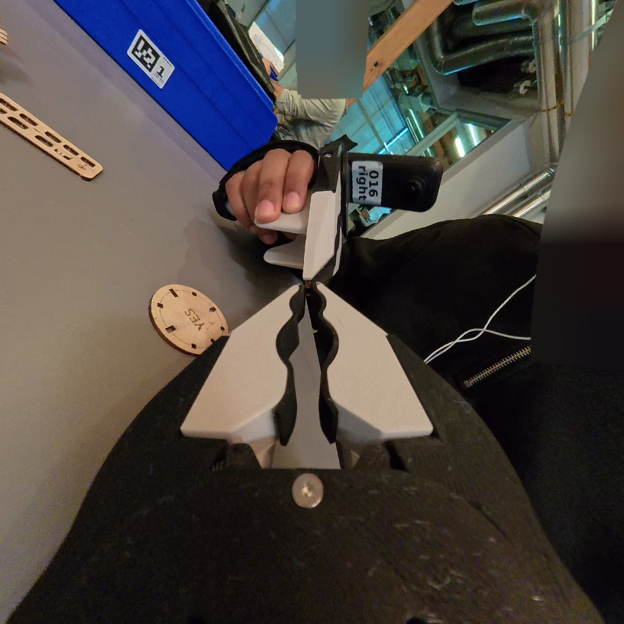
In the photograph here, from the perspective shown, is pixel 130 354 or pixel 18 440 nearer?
pixel 18 440

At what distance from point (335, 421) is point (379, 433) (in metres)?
0.013

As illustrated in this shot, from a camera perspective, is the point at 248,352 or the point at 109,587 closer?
the point at 109,587

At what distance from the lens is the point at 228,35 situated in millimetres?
1155

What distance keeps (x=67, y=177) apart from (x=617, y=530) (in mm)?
422

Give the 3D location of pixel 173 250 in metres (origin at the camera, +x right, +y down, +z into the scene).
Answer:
(-0.103, -0.045, 0.194)

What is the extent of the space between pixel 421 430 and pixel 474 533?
22 millimetres

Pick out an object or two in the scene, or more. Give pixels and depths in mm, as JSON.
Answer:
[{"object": "wooden disc", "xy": [187, 319], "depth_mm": 164}]

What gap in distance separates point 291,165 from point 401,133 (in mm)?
6004

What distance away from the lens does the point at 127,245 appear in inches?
6.40

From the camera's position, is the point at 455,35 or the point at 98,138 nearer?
the point at 98,138

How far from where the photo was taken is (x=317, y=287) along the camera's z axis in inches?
5.01

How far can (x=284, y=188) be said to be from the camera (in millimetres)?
188

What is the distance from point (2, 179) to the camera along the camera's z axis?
0.125 m

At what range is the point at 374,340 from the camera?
0.308 feet

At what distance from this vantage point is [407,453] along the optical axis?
6.0 centimetres

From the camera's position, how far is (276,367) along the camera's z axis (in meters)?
0.082

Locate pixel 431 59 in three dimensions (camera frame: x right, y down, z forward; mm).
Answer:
(1460, -3092, 3208)
